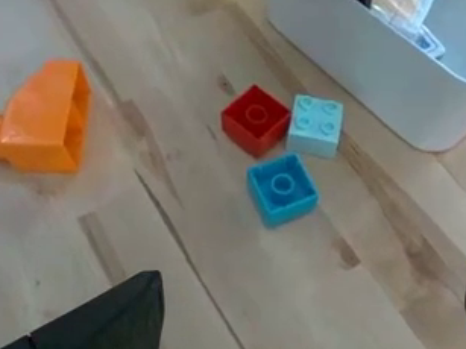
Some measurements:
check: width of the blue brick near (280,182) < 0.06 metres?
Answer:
yep
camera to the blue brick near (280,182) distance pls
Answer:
about 0.292 metres
